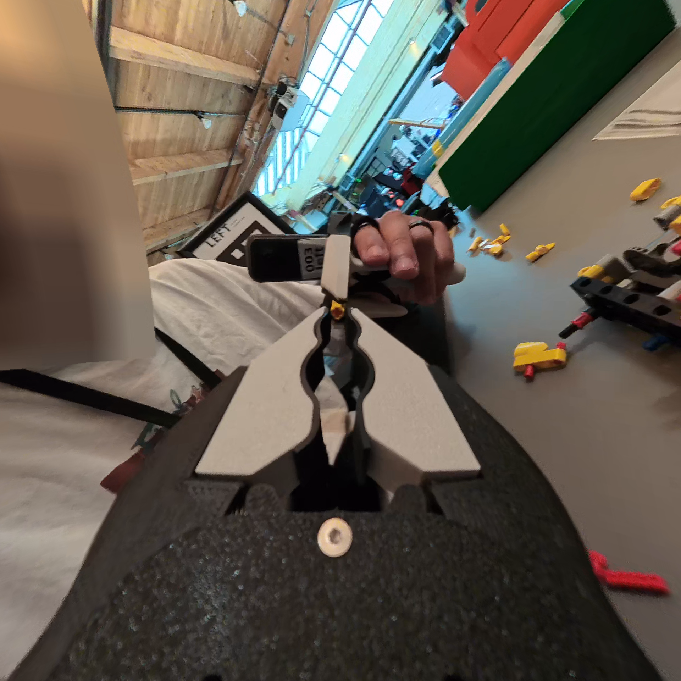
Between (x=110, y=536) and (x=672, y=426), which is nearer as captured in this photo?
(x=110, y=536)

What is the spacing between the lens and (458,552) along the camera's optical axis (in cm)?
4.8

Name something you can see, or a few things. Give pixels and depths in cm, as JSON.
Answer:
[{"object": "black beam", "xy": [626, 305], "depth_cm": 13.4}]

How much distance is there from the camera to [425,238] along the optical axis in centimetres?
21.0

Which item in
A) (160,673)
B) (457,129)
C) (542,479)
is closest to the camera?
(160,673)

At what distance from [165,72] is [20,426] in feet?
14.707

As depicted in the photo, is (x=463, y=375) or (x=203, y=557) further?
(x=463, y=375)

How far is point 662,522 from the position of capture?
100 millimetres

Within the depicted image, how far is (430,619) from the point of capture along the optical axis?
4.1cm

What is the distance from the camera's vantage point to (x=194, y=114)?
12.572ft

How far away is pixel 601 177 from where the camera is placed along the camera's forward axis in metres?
0.264

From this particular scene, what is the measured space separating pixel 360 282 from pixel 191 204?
5.890 m

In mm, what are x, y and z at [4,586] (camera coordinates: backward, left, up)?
(-180, 211, -155)

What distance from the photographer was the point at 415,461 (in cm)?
6.6

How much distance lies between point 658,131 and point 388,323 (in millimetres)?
298

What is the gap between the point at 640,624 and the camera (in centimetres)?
9.0

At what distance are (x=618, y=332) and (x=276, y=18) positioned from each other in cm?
586.6

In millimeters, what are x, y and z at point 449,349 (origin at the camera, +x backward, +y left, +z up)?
(-288, -110, -9)
